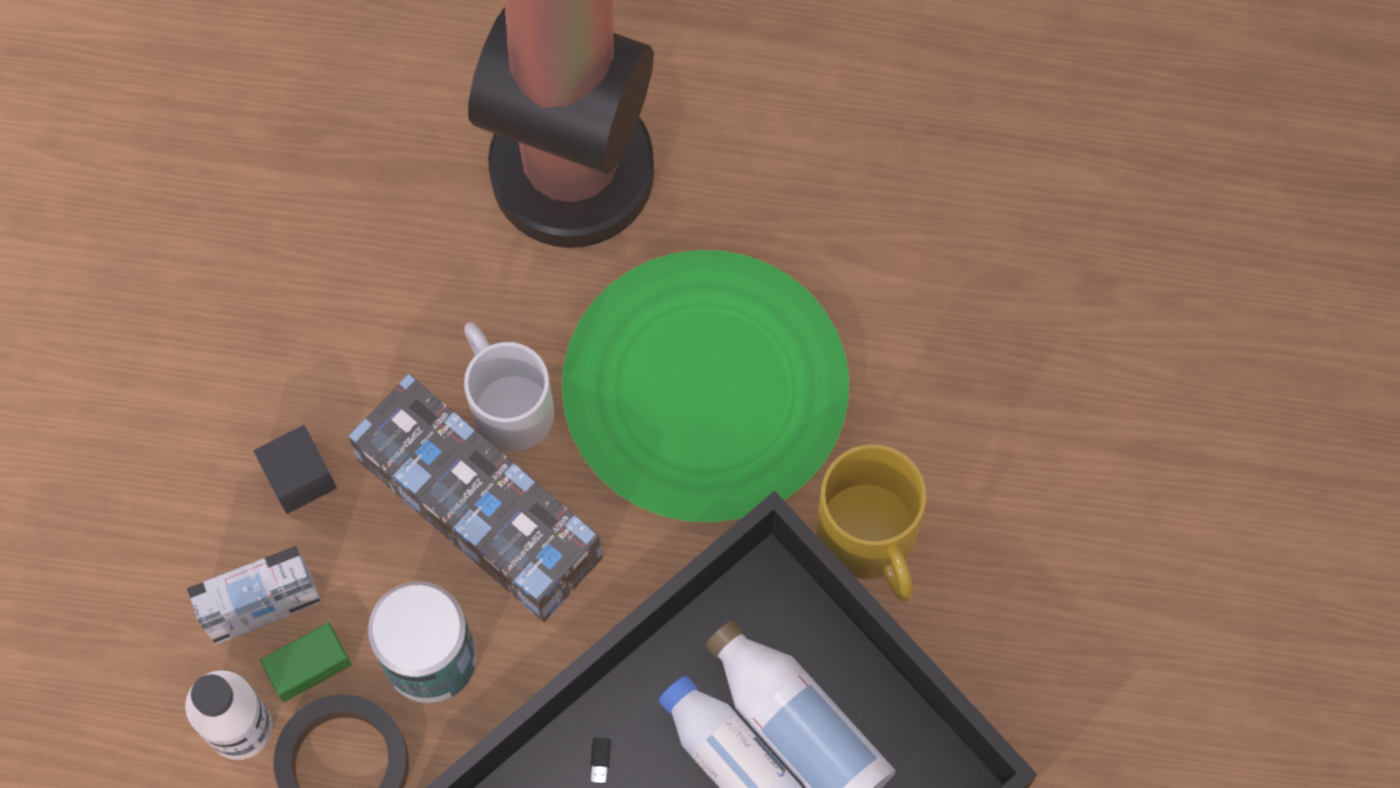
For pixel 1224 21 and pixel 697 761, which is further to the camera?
pixel 1224 21

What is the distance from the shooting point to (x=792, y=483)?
6.984 feet

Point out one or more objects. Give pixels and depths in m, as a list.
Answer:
- USB stick (600, 759): 2.062 m
- bottle (722, 741): 2.026 m

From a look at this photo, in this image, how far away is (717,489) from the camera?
2132mm

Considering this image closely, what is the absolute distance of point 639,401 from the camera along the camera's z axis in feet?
7.098

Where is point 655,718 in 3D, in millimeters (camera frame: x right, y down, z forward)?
(-35, 258, 2081)

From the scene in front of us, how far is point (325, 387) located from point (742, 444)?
349 millimetres

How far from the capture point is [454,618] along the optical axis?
199.7cm

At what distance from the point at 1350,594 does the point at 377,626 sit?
0.779 m

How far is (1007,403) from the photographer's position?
2.166 meters

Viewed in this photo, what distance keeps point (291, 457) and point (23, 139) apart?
39.4cm

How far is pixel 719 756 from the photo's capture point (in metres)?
2.025

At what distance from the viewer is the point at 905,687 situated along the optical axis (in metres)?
2.088

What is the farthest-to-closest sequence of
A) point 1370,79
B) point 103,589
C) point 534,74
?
point 1370,79 → point 103,589 → point 534,74

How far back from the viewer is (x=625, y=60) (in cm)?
202.0

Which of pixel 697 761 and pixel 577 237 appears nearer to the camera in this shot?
pixel 697 761

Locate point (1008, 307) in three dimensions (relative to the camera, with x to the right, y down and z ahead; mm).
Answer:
(258, -72, 2193)

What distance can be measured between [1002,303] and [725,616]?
0.356 m
